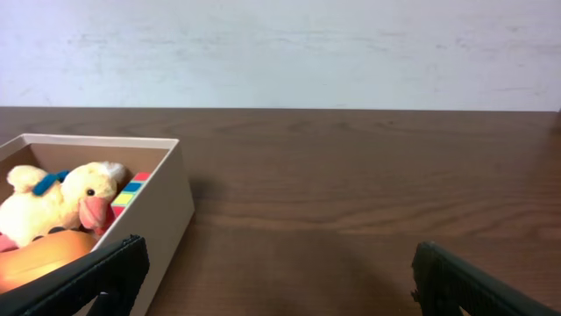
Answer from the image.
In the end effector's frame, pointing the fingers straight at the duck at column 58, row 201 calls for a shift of 0.213 m left and 0.081 m down.
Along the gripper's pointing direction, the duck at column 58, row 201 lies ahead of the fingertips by 0.156 m.
